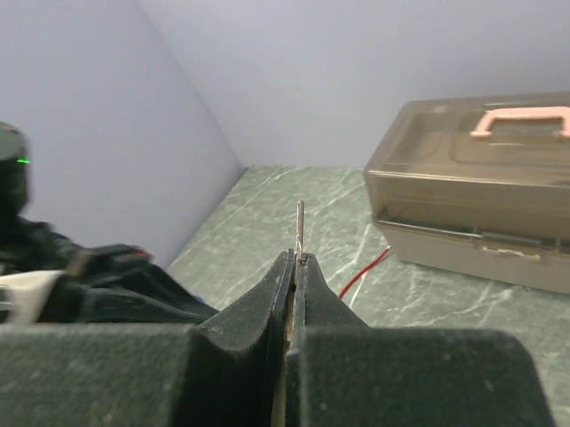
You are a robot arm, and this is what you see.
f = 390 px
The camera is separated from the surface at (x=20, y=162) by 10.4 inches.
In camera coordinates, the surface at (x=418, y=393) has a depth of 1.2 inches.
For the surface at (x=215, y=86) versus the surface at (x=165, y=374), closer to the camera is the surface at (x=165, y=374).
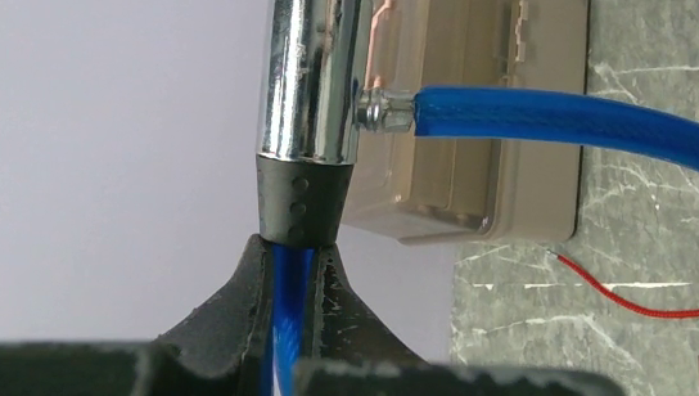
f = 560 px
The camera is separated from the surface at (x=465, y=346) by 29.7 inches.
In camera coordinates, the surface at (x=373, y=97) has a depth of 5.2 inches.
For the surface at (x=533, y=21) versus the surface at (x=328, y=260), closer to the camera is the surface at (x=328, y=260).
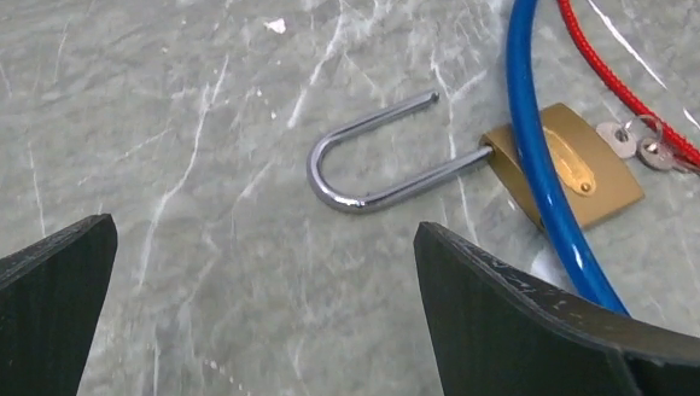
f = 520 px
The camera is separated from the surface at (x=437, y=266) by 5.3 inches.
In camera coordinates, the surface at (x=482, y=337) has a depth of 4.1 inches.
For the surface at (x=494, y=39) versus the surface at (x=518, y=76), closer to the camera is the surface at (x=518, y=76).
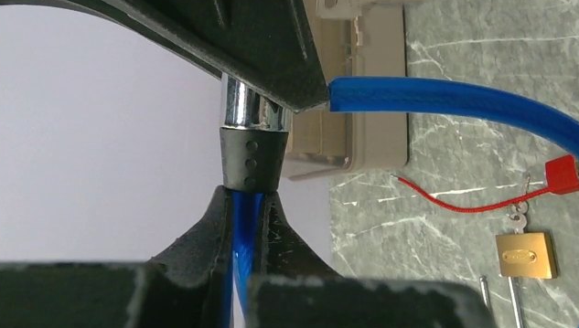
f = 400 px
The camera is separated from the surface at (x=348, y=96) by 5.1 inches.
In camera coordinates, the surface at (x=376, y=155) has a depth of 22.7 inches.
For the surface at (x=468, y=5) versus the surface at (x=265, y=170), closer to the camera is the surface at (x=265, y=170).
